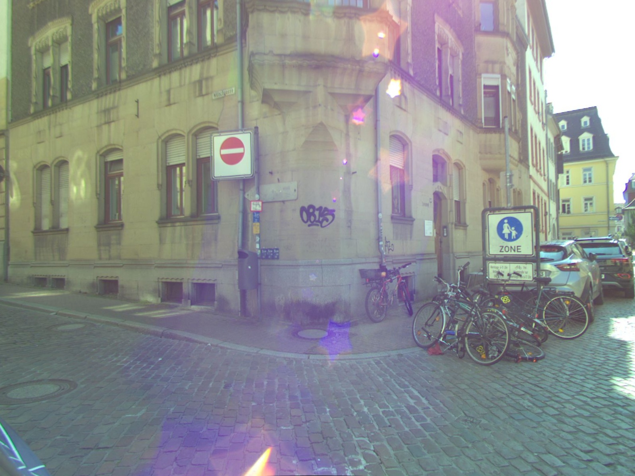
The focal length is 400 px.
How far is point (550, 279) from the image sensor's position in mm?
6421

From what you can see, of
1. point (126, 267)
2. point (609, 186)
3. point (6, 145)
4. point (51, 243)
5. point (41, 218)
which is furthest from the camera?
point (609, 186)

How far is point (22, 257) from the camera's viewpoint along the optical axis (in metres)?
12.2

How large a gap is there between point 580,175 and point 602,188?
92.1 inches

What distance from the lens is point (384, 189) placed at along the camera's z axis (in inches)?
339

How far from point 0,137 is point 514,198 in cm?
2056

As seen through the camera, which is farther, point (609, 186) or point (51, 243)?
point (609, 186)

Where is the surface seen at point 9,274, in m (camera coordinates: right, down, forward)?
(-9.68, 1.11, 12.48)

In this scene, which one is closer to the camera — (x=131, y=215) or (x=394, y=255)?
(x=394, y=255)

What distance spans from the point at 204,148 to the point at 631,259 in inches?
426

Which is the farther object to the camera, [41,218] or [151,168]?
[41,218]

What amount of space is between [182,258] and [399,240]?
485 centimetres

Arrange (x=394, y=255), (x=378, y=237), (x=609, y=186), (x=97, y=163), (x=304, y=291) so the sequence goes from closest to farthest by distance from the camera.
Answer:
(x=304, y=291)
(x=378, y=237)
(x=394, y=255)
(x=97, y=163)
(x=609, y=186)

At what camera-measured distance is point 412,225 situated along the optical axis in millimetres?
9622

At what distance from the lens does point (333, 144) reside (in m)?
7.27

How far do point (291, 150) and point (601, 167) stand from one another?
4251 centimetres

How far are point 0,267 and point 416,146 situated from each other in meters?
13.4

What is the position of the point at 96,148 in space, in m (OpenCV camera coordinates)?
(-5.74, -2.27, 10.30)

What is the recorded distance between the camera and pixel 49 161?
11457 mm

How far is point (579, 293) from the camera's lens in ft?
20.8

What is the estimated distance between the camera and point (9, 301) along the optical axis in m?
9.12

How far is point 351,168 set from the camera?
761cm

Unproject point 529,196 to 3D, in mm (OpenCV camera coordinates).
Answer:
(11184, -2112, 20839)
